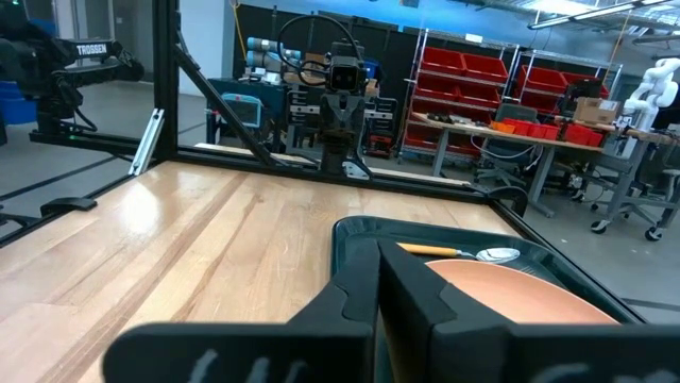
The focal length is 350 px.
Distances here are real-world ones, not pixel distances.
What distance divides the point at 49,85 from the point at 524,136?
3369 millimetres

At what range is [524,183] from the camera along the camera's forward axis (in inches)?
145.07

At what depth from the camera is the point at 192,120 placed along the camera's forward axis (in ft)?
11.589

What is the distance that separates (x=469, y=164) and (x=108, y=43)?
377.1cm

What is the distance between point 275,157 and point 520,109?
322.5 cm

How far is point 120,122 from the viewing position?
3.695 m

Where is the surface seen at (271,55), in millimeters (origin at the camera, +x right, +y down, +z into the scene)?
(-519, -1001, 2536)

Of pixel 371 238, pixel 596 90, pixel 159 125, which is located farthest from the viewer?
pixel 596 90

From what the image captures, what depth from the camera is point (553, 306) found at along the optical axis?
1.256 feet

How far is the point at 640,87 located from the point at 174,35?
3.642 meters

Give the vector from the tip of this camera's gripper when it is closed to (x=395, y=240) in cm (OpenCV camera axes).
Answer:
(7.1, 5.6, 41.4)

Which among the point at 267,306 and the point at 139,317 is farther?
the point at 267,306

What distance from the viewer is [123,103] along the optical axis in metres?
4.125

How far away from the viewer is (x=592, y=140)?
3.183m

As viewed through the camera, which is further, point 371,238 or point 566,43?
point 566,43

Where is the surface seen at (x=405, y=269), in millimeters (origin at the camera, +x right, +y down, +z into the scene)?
(15, 18, 82)

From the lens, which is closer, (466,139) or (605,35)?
(466,139)

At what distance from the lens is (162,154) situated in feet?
2.302

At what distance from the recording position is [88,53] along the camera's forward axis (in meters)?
0.743

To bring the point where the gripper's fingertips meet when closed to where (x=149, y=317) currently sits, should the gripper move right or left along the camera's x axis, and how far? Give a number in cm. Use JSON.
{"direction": "left", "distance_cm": 18.2}

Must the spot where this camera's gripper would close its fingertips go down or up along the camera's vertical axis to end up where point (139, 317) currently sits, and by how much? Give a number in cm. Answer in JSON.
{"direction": "down", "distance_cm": 9.3}

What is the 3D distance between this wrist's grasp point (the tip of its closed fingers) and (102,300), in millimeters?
320

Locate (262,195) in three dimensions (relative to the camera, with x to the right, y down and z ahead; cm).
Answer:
(-14.1, 0.6, 61.7)

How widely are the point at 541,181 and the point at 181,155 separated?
3.618m

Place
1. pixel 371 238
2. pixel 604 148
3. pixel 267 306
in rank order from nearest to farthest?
pixel 267 306 → pixel 371 238 → pixel 604 148

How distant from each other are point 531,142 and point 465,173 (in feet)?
2.705

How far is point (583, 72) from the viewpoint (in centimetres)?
391.2
